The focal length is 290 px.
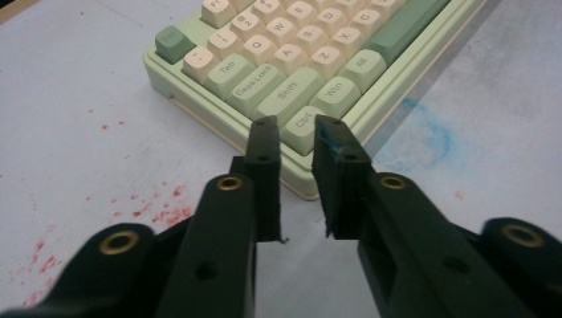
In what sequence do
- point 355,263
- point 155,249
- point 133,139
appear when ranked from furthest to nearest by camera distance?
1. point 133,139
2. point 355,263
3. point 155,249

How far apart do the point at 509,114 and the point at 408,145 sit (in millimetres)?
56

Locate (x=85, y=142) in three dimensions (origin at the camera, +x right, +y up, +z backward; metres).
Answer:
(-0.131, 0.011, -0.191)

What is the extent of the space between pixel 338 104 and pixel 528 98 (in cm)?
10.8

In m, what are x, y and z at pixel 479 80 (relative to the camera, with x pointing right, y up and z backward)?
(0.115, 0.046, -0.166)

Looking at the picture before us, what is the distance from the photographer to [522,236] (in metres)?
0.061

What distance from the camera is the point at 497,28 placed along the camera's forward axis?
0.184 metres

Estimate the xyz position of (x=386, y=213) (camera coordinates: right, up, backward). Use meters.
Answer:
(0.025, -0.013, -0.067)

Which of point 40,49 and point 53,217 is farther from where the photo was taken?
point 40,49

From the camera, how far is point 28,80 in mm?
238

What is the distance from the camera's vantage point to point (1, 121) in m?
0.216

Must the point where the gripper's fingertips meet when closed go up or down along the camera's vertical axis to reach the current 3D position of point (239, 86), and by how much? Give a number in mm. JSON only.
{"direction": "up", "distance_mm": 34}

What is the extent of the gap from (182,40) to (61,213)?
12.3cm

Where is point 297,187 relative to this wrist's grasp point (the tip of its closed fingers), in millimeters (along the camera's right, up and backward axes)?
(3, -18, -33)

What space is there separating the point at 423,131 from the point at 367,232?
98mm

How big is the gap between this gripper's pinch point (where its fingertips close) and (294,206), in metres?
0.047

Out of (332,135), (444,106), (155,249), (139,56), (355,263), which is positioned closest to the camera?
(155,249)

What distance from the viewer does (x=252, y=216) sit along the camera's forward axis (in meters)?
0.067

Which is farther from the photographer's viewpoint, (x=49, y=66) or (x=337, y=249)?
(x=49, y=66)

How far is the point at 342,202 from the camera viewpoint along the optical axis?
0.084 meters

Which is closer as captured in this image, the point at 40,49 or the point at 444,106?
the point at 444,106

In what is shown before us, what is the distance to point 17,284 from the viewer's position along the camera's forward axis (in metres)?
0.147

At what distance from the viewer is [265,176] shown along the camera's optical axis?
0.082m

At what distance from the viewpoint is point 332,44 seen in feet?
0.526

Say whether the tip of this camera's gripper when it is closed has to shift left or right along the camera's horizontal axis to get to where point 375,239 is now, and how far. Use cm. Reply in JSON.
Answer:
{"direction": "right", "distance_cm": 2.0}

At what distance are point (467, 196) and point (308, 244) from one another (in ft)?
0.256

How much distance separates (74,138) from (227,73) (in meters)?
0.122
